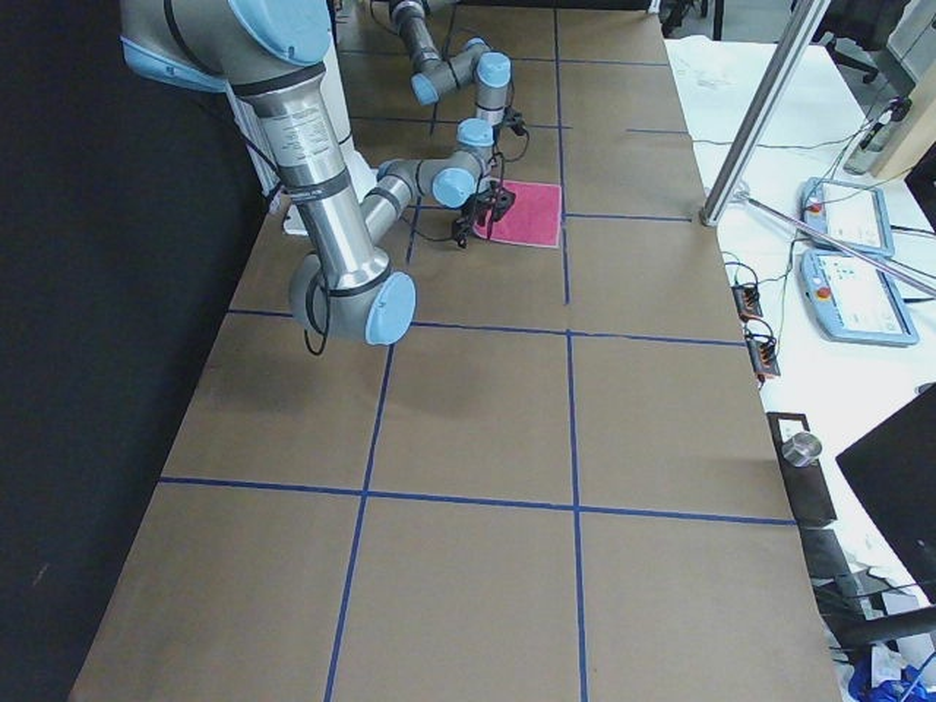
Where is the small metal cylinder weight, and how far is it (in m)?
(805, 448), 1.089 m
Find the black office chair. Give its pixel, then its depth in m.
(869, 24), 2.964 m
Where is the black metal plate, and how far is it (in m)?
(808, 489), 1.063 m
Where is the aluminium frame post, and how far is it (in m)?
(803, 22), 1.020 m
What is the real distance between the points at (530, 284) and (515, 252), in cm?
11.4
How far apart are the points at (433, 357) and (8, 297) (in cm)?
72.7
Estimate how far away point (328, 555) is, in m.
0.958
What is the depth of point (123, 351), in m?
1.033
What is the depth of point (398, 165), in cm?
114.3
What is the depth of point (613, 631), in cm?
89.0
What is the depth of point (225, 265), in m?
1.447
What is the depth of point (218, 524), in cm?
98.7
